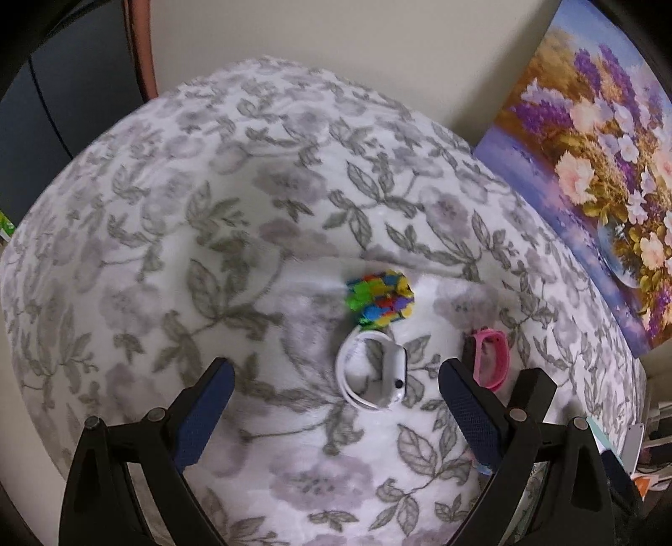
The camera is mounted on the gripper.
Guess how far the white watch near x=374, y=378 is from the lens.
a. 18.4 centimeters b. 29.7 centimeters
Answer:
a
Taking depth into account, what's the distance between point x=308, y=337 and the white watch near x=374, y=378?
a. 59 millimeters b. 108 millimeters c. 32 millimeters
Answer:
a
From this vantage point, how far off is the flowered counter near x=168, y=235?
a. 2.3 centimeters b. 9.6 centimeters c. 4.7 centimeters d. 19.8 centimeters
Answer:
d
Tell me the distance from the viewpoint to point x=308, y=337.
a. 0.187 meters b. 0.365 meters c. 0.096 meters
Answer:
a
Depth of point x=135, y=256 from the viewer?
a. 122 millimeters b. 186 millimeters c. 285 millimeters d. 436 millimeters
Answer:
b
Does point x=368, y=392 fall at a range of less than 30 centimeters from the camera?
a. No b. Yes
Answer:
b
